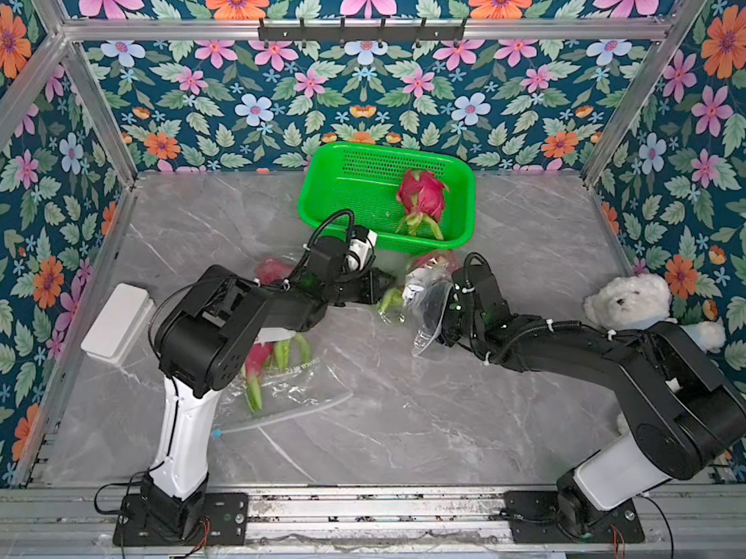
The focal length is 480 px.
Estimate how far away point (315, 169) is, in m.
1.141
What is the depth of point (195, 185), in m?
1.214
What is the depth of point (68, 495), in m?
0.784
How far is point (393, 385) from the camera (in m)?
0.886
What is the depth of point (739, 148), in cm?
81.6
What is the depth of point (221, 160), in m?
1.224
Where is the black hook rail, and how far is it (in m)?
(380, 33), 0.932 m
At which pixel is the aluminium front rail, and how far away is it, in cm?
(29, 539), 74.2 cm
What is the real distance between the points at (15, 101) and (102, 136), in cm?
34.2
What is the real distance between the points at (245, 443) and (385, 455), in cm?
23.9
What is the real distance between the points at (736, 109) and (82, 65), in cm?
122.4
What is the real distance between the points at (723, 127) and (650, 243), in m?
0.287
